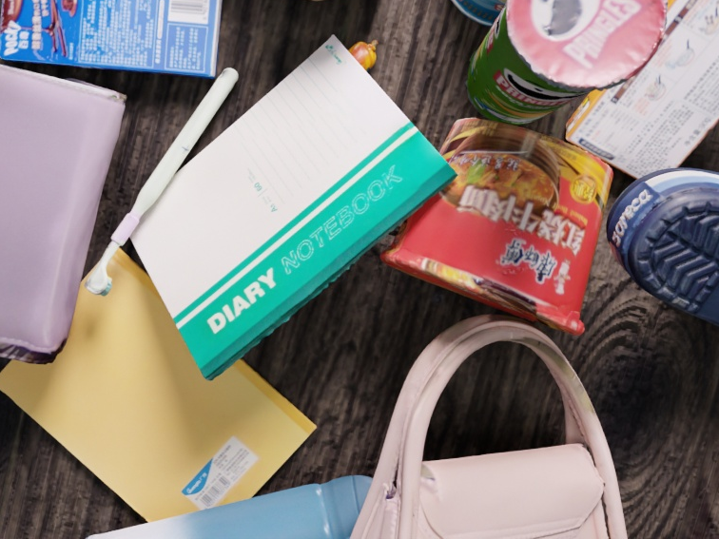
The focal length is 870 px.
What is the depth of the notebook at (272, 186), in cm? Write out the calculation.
Edge pixels: (165, 308), (399, 107)
True size parallel to the image plane: about 20.9 cm
Size in pixels = sqrt((399 - 165)^2 + (308 - 107)^2) = 308 px
Distance = focal length * true size / size in pixels = 870 * 20.9 / 308 = 59.0 cm
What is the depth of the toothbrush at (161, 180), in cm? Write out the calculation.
Edge pixels: (229, 67), (92, 293)
True size parallel to the image plane: about 19.0 cm
Size in pixels = sqrt((229 - 92)^2 + (293 - 67)^2) = 264 px
Distance = focal length * true size / size in pixels = 870 * 19.0 / 264 = 62.6 cm
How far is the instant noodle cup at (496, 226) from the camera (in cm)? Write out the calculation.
Edge pixels: (382, 252), (584, 330)
True size parallel to the image plane: about 14.4 cm
Size in pixels = sqrt((584 - 382)^2 + (330 - 252)^2) = 217 px
Distance = focal length * true size / size in pixels = 870 * 14.4 / 217 = 57.7 cm
